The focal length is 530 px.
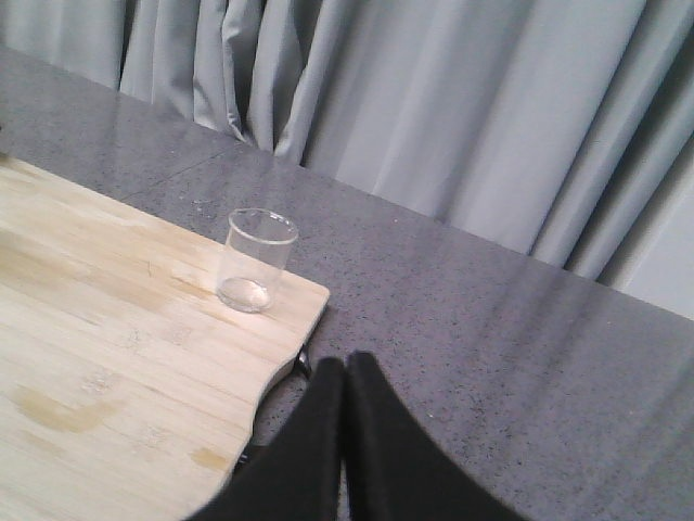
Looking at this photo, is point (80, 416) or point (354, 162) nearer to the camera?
point (80, 416)

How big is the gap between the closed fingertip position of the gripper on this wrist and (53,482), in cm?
17.9

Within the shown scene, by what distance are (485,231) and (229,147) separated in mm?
373

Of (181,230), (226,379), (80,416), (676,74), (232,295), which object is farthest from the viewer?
(676,74)

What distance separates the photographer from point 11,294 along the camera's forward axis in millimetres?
317

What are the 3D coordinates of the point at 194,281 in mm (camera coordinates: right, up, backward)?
(-115, -24, -390)

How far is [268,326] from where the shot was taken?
14.62 inches

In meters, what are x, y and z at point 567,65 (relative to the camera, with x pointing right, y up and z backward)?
(0.260, 0.220, -0.643)

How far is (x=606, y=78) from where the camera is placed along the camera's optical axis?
63.0 centimetres

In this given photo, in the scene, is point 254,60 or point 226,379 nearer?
point 226,379

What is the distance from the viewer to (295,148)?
74.9cm

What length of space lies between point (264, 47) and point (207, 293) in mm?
430

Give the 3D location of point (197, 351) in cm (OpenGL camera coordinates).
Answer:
(-9.4, -6.3, -32.7)

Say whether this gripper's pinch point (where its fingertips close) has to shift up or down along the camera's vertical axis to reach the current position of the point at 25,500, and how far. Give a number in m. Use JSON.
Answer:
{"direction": "down", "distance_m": 0.070}

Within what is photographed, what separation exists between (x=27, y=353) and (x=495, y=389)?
32.6 cm

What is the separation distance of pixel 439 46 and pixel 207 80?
32.0cm

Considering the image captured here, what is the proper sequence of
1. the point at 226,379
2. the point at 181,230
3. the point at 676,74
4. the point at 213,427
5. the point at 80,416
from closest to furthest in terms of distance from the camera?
the point at 80,416
the point at 213,427
the point at 226,379
the point at 181,230
the point at 676,74

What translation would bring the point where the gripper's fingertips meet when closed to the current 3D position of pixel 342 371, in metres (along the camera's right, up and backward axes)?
(-0.002, 0.008, 0.014)

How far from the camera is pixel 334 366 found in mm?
106

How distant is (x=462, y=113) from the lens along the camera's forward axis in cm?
69.2

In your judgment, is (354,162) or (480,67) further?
(354,162)

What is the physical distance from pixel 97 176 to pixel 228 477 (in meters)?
0.376

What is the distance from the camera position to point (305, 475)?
0.070m

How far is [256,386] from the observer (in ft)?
1.038

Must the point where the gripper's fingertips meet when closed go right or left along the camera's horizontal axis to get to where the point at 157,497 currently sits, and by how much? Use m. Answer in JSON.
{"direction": "left", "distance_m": 0.085}

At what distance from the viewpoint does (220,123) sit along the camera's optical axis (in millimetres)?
763

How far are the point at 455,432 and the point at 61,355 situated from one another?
0.825 ft
